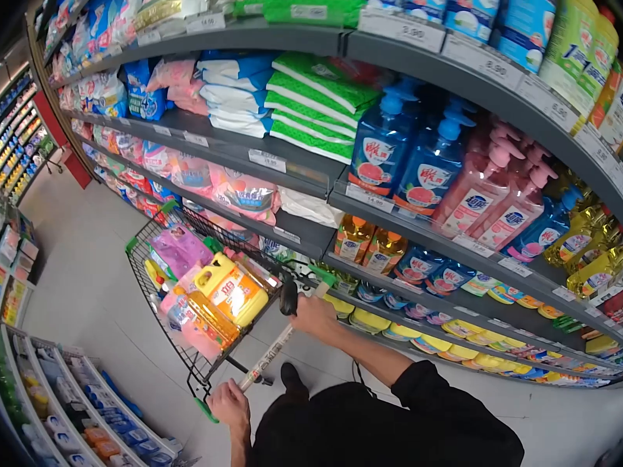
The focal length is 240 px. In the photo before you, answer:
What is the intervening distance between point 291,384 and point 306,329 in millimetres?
993

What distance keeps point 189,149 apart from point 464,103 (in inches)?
27.50

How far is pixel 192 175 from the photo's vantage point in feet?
2.568

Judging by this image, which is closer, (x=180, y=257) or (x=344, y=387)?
(x=344, y=387)

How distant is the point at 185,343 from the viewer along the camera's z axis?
68.7cm

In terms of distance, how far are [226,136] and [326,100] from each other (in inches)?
13.75

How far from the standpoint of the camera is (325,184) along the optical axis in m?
0.500

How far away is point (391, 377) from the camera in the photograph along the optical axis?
0.392m

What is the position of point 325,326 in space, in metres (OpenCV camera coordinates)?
(0.029, 0.203, 0.494)

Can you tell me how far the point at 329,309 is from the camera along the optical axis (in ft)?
1.754

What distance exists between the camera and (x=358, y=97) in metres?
0.404

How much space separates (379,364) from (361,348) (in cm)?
5.4

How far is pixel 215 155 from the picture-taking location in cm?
57.2

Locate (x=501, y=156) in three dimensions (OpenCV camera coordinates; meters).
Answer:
(0.293, -0.119, 0.271)

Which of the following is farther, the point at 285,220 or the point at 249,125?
the point at 285,220

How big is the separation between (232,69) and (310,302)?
563 millimetres

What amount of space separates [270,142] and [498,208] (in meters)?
0.553

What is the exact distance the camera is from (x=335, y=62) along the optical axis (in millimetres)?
427

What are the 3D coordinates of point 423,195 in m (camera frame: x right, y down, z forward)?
(0.203, -0.068, 0.399)

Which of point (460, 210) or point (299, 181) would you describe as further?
point (299, 181)

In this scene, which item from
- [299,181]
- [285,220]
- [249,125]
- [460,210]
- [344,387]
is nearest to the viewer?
[460,210]

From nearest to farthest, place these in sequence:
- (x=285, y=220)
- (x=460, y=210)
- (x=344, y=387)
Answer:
(x=460, y=210), (x=344, y=387), (x=285, y=220)

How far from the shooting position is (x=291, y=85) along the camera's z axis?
1.432 feet
